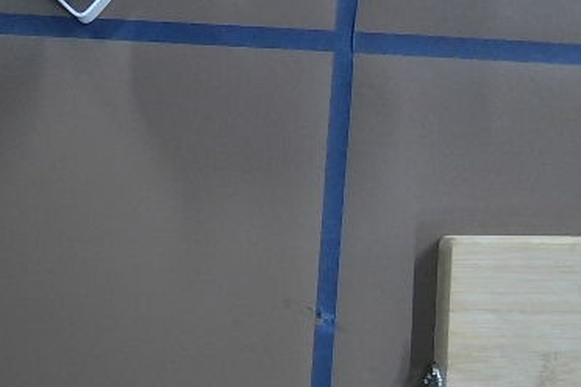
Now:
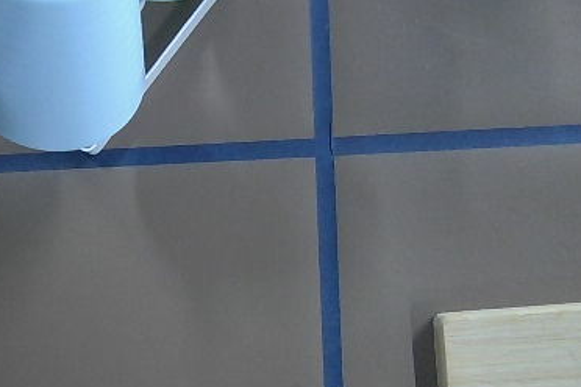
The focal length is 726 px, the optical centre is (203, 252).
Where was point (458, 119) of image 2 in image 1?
[492, 25]
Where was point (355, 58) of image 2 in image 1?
out of view
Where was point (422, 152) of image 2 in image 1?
[449, 58]
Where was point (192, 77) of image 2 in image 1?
out of view
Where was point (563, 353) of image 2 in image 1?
[571, 287]
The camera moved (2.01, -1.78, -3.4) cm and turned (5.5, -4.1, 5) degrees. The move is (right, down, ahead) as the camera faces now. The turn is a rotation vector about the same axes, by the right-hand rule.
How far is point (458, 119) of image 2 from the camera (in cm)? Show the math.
Match in image 1: (492, 25)
Lens distortion: small
Corrected for the turn = (492, 25) rotated by (-5.5, 4.1, -5) degrees = (527, 67)
Shift in x = 527 - 458 = 69 px
Pixels from centre = 527 - 203 = 324 px
Depth = (focal length · move right - pixels from centre · move ahead) / shift = (726 · 2.01 - 324 · (-3.4)) / 69 = (1459.26 - (-1101.6)) / 69 = 2560.86 / 69 = 37.1 cm
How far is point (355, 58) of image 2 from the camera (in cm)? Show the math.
Match in image 1: out of view, so can't triangulate
Depth by eye ≈ 37.3 cm
